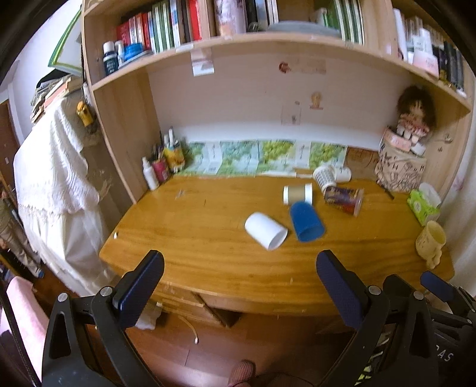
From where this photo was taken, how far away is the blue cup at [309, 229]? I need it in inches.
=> I'd say 17.2 in.
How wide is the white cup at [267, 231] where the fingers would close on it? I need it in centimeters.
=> About 6.4 cm, judging by the image.
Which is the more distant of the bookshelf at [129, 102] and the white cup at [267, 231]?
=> The bookshelf.
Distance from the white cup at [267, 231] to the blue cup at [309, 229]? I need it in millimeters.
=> 118 mm
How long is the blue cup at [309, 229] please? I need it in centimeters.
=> I make the blue cup at [309, 229] about 11.1 cm.
